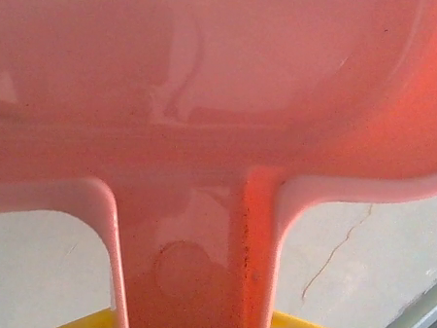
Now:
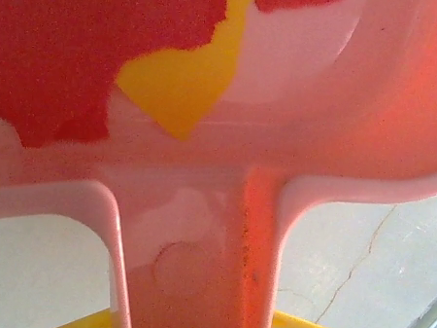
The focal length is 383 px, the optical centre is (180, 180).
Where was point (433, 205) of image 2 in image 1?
out of view
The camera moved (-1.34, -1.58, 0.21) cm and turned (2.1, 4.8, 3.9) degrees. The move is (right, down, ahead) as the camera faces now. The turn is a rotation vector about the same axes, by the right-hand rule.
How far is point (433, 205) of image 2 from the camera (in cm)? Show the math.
In image 1: out of view, so can't triangulate
Estimated depth ≈ 15.6 cm
